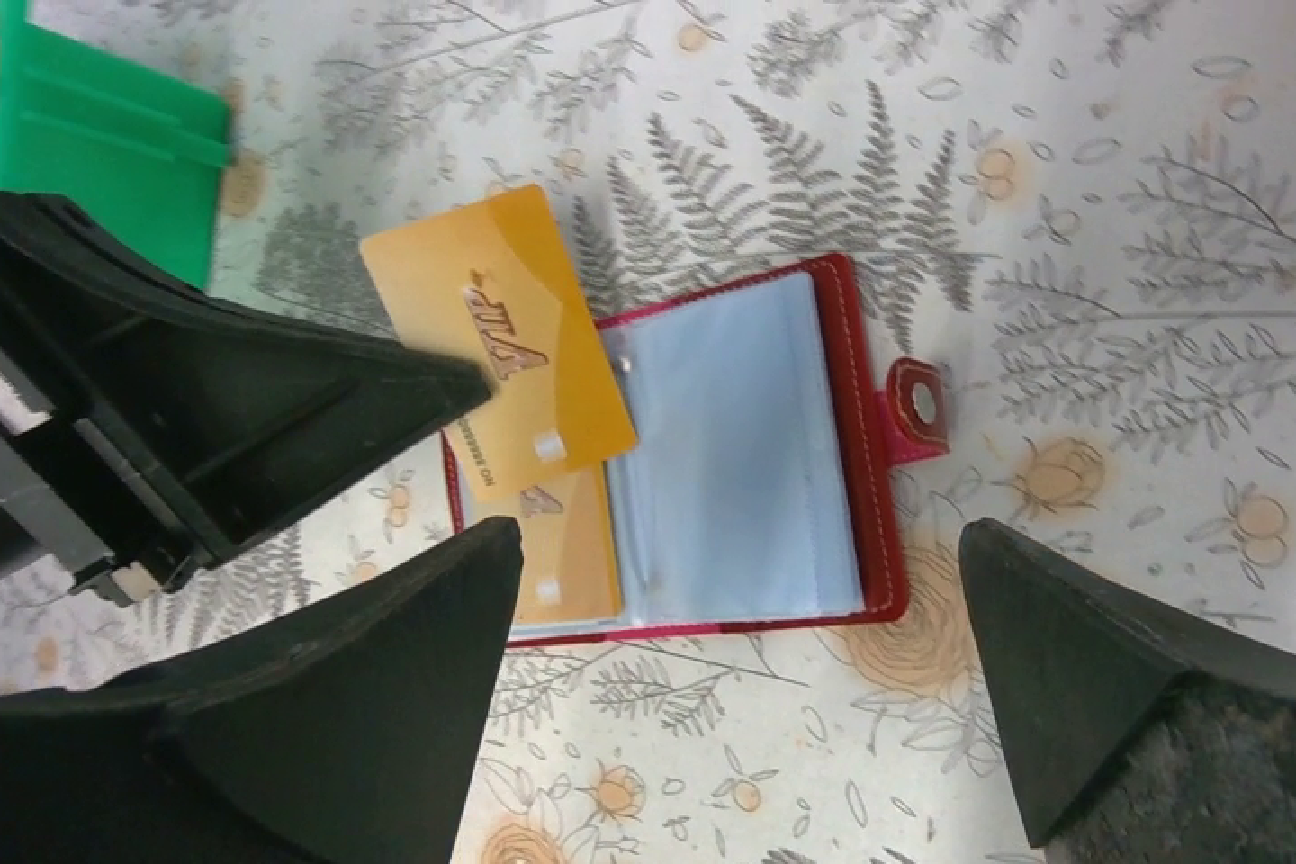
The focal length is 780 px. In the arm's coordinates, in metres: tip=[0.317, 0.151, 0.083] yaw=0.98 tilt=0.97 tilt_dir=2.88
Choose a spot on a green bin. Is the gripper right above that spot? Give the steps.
Green bin: at (103, 134)
Where the gripper would land: (852, 512)
Error right in the image ≈ -0.277 m
Error up in the image ≈ 0.139 m
Image right, in the arm's axes = (cos(yaw), sin(yaw)) = (cos(0.98), sin(0.98)) = (0.557, 0.830)
Image up, in the arm's axes = (-sin(yaw), cos(yaw)) = (-0.830, 0.557)
Move = error right × image right + error up × image up = -0.277 × (0.557, 0.830) + 0.139 × (-0.830, 0.557) = (-0.270, -0.152) m
Target = tip + move = (0.317, 0.151) + (-0.270, -0.152) = (0.047, -0.001) m
Distance to move = √((-0.270)² + (-0.152)²) = 0.310 m
Lined up (within 0.02 m)? 0.310 ≥ 0.02, so no
